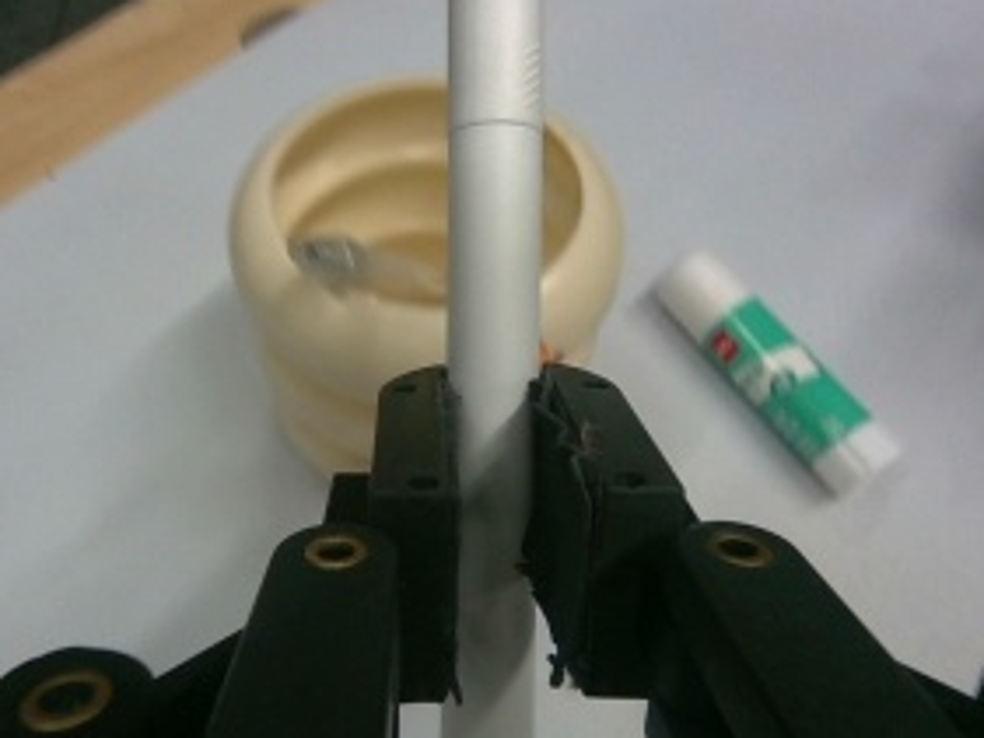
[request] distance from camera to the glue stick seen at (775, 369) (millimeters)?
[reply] about 254 mm
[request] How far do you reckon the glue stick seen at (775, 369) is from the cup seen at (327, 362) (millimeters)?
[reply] about 160 mm
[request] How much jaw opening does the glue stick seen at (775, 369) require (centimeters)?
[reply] about 2.5 cm
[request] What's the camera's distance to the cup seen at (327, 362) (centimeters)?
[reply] about 17.9 cm
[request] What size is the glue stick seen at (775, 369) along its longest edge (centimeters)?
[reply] about 9.6 cm
